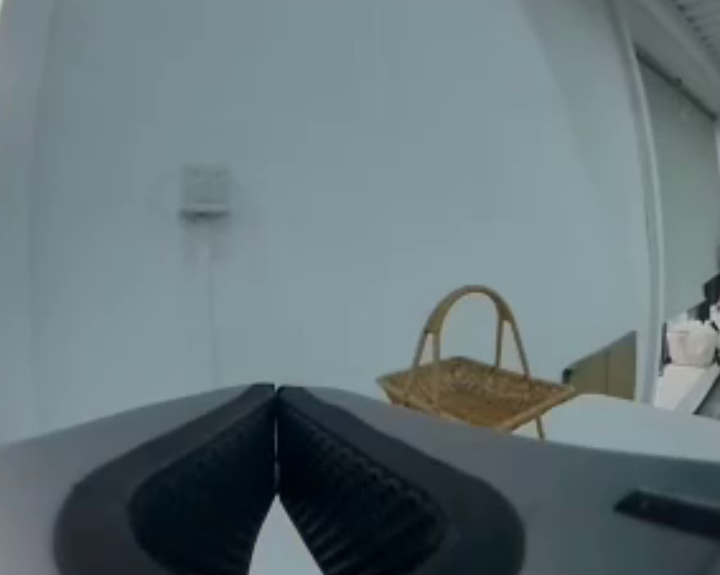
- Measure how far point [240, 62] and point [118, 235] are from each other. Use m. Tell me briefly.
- 0.382 m
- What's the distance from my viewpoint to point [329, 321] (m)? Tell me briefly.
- Depth: 0.747 m.
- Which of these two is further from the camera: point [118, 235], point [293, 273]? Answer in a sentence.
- Point [293, 273] is further away.
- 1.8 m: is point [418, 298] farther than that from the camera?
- No.
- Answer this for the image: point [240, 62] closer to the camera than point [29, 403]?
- No.
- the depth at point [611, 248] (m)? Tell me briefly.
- 1.418 m, roughly.
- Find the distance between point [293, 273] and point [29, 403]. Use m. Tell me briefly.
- About 0.493 m, straight-line.
